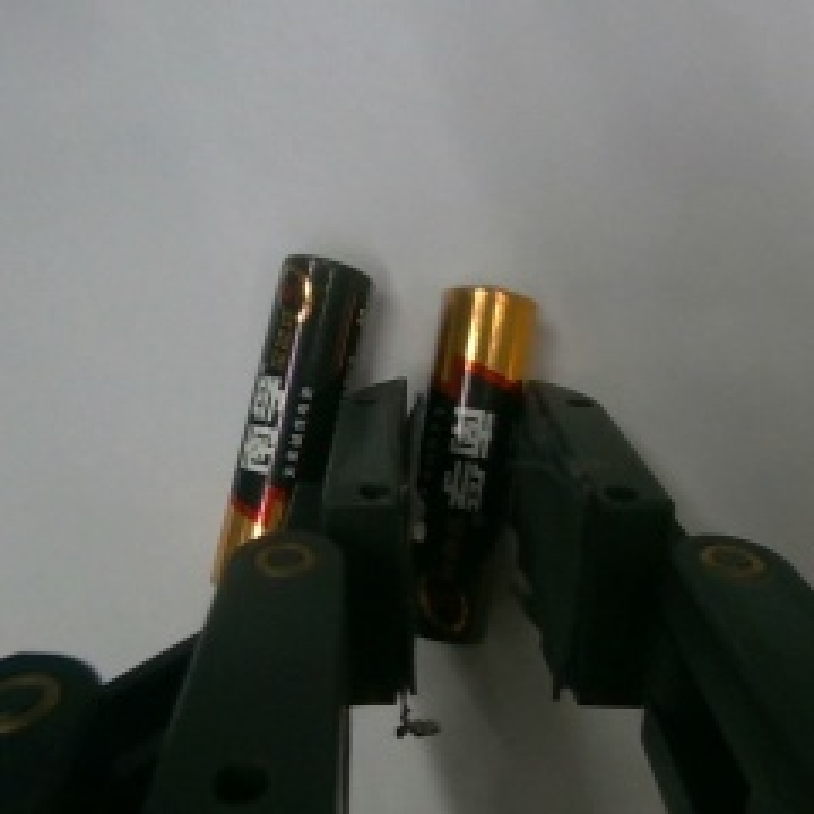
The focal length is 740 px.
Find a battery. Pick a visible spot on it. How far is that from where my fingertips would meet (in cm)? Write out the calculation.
Where the fingertips would meet: at (450, 449), depth: about 11.2 cm
Battery: at (486, 330), depth: about 9.1 cm
Forward = object depth - fingertip depth = 9.1 - 11.2 = -2.1 cm
Right of the fingertips: about 0.3 cm
Down from the fingertips: about -1.6 cm
Total distance = sqrt(forward^2 + right^2 + down^2) = sqrt((-2.1)^2 + 0.3^2 + (-1.6)^2) = 2.7 cm
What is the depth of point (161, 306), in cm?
12.2
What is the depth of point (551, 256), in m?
0.12
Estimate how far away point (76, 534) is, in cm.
11.9
